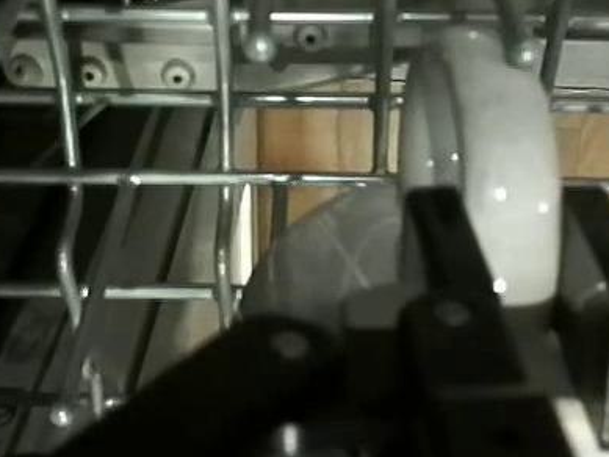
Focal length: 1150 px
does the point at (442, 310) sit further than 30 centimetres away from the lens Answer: No.
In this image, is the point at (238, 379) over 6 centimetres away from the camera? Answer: Yes.
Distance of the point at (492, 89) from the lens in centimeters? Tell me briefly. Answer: The point at (492, 89) sits about 17.0 centimetres away.
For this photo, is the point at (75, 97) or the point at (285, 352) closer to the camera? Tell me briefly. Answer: Looks like the point at (285, 352).
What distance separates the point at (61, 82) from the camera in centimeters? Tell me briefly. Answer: Approximately 28.6 centimetres.
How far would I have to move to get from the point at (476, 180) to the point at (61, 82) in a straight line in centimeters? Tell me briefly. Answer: Straight line: 15.2 centimetres.
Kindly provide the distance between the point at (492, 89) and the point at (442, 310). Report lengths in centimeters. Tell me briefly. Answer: About 5.3 centimetres.
